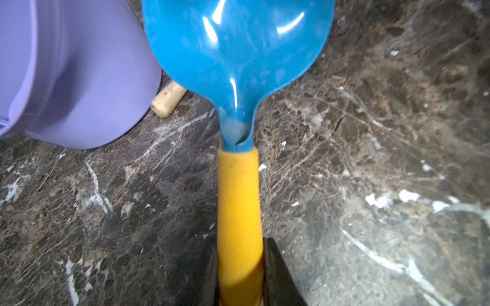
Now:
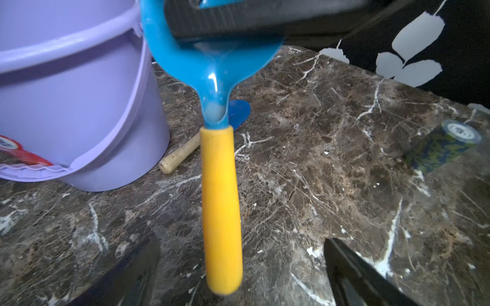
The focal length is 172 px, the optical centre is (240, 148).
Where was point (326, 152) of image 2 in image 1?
[394, 52]
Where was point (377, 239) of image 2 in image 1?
[488, 176]
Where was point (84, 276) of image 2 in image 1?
[94, 240]
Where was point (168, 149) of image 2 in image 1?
[162, 86]
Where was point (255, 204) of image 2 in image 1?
[284, 143]
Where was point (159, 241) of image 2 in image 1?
[167, 199]
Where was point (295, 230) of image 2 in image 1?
[346, 173]
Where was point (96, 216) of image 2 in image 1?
[95, 176]
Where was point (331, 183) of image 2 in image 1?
[404, 99]
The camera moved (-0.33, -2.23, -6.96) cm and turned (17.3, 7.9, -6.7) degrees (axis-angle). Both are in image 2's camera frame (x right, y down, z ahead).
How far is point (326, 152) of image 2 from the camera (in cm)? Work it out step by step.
Match in image 1: (394, 52)
Lens distortion: small, but non-square pixels can throw off triangulation
Depth by eye ≈ 28.6 cm
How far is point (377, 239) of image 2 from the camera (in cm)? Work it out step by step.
Match in image 1: (488, 176)
Lens distortion: small, but non-square pixels can throw off triangulation
Depth by eye ≈ 20.6 cm
